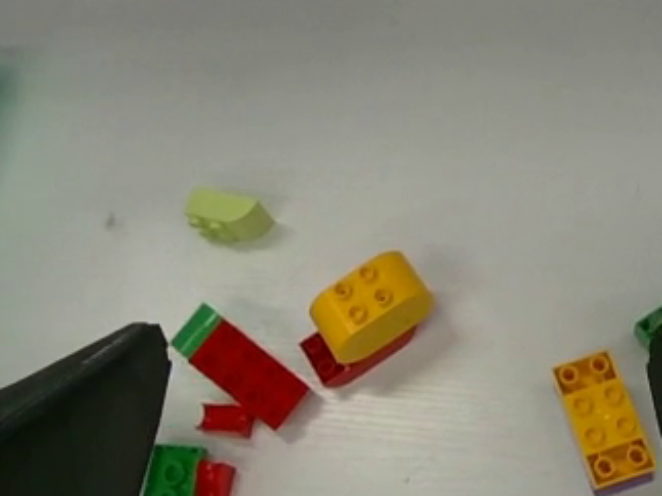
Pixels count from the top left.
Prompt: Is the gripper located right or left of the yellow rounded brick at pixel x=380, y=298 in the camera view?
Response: right

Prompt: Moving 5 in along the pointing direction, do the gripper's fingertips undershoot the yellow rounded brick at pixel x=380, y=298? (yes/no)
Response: yes

